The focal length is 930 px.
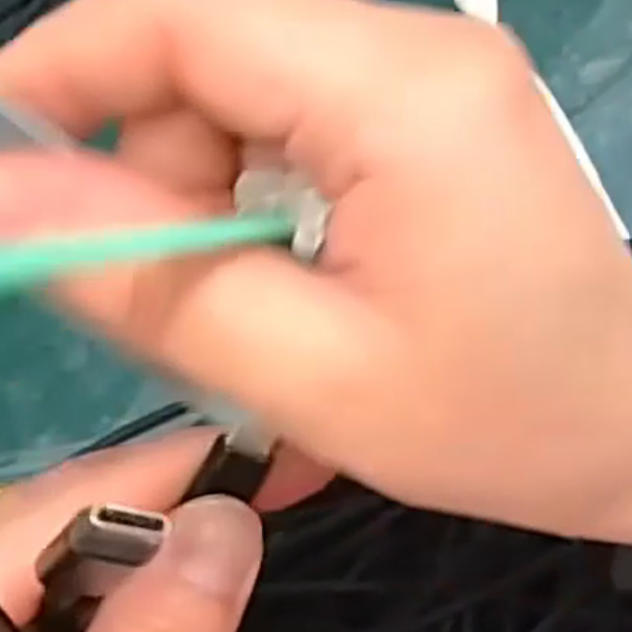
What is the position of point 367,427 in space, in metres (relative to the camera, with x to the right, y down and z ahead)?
(0.007, 0.014, 0.124)

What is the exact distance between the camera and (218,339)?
0.121m

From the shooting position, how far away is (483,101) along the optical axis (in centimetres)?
11.1

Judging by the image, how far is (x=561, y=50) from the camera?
0.359 m

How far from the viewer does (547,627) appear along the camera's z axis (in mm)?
269

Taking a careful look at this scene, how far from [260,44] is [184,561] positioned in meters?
0.076

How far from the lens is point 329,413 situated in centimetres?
12.3

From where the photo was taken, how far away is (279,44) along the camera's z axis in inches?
4.51

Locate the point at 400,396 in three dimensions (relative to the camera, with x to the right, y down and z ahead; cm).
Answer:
(1.1, 1.0, 12.1)

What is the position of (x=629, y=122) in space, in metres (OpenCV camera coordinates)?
(0.123, -0.076, 0.349)

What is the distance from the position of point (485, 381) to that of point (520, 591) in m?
0.172

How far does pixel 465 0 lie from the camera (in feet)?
1.170

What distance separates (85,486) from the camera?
0.486 ft

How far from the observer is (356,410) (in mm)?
123
